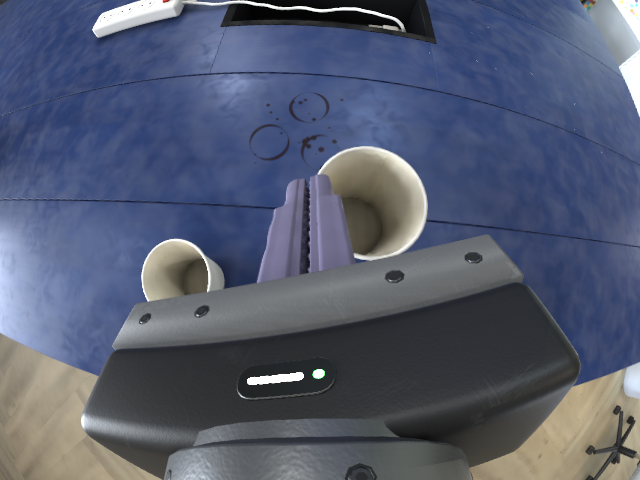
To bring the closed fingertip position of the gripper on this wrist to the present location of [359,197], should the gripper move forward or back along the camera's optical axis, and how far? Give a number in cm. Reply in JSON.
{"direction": "forward", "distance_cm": 8.2}

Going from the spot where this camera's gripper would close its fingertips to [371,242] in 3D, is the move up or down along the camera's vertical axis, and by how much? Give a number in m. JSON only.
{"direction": "down", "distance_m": 0.030}

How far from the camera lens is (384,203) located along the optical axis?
24.7 centimetres

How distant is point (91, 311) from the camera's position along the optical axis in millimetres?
331

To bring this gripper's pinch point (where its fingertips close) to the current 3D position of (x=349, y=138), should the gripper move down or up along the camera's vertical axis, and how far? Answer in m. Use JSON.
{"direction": "up", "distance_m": 0.108}

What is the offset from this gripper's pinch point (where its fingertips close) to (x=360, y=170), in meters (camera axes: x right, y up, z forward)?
(0.035, 0.024, 0.036)

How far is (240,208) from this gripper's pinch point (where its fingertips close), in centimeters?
20.2

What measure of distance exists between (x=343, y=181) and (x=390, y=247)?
64mm

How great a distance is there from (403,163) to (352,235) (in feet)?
0.294

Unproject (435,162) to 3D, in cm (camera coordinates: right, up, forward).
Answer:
(16.0, 10.7, 38.3)

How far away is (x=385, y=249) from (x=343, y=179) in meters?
0.063

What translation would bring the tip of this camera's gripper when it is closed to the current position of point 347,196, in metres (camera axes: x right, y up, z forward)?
(0.029, 0.011, 0.081)

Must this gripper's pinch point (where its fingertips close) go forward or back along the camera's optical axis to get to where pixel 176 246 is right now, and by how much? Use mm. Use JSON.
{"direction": "forward", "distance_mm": 98}

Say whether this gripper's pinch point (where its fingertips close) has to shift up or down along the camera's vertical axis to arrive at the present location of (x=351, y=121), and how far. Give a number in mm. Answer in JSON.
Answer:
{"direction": "up", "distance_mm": 135}

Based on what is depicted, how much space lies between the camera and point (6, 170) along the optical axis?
358 mm

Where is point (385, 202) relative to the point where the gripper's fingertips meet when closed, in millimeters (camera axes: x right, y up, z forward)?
(60, 3, 61)

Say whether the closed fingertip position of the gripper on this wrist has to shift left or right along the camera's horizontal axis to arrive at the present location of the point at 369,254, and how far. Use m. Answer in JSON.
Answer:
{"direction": "right", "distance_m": 0.044}

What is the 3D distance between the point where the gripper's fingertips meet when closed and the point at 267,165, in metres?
0.210

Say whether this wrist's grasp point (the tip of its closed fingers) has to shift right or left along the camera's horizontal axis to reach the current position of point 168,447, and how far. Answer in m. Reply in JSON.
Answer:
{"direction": "left", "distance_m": 0.024}

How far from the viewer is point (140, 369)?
0.190 ft
